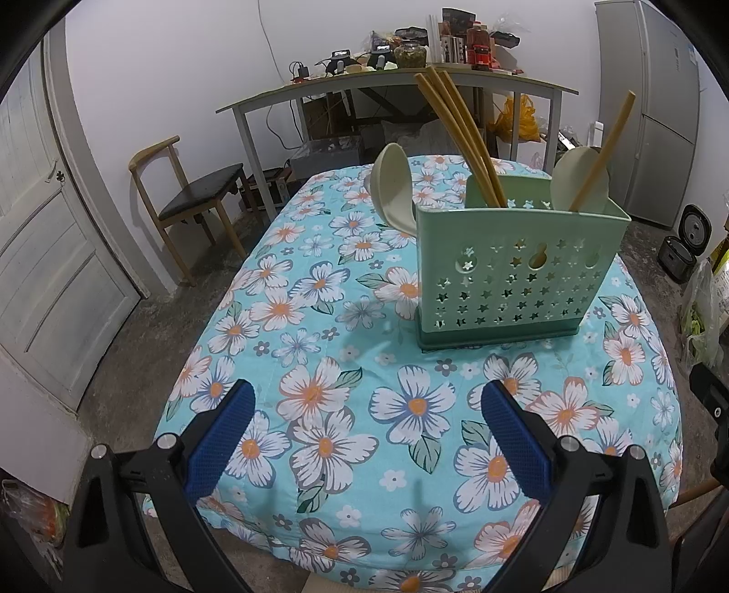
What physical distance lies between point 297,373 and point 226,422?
0.581 feet

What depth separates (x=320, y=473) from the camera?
0.613 feet

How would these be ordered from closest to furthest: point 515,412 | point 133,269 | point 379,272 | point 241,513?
1. point 515,412
2. point 241,513
3. point 379,272
4. point 133,269

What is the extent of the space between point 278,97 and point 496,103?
59.72 inches

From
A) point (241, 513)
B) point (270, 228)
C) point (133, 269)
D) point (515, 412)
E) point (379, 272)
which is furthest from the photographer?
point (133, 269)

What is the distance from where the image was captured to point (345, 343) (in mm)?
269

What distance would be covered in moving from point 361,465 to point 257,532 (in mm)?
115

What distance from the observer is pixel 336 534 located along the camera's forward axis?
0.156m

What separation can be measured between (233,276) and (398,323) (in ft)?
3.736

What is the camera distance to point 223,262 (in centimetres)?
129.9

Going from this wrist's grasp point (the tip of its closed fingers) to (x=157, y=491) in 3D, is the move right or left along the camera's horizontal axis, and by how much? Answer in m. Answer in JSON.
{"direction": "left", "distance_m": 0.046}

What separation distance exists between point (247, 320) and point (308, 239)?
0.158 m

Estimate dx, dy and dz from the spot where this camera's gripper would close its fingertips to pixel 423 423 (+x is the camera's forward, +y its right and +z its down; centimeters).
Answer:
(7.4, 4.7, 5.7)

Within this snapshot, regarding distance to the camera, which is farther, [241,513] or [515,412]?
[241,513]

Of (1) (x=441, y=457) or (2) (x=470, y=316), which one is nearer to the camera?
(1) (x=441, y=457)

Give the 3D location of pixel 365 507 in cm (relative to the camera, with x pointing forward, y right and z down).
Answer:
(16.6, 0.0, 14.4)

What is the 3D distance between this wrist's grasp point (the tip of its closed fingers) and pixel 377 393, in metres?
0.106

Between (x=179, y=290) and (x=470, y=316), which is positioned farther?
(x=179, y=290)

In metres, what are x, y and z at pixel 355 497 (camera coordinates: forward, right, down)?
(0.171, -0.007, 0.139)

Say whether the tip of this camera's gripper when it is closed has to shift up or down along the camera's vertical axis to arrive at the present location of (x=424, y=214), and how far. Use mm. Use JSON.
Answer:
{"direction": "up", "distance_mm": 91}

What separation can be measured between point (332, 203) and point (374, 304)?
0.851 feet

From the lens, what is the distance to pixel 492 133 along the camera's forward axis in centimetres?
132.6

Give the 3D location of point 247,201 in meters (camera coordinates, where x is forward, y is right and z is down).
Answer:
(1.605, -0.757, -0.679)

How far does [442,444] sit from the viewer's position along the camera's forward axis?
0.628 feet

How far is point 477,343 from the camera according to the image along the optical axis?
248 mm

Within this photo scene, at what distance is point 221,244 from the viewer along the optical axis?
1430mm

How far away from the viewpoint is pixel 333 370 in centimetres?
25.1
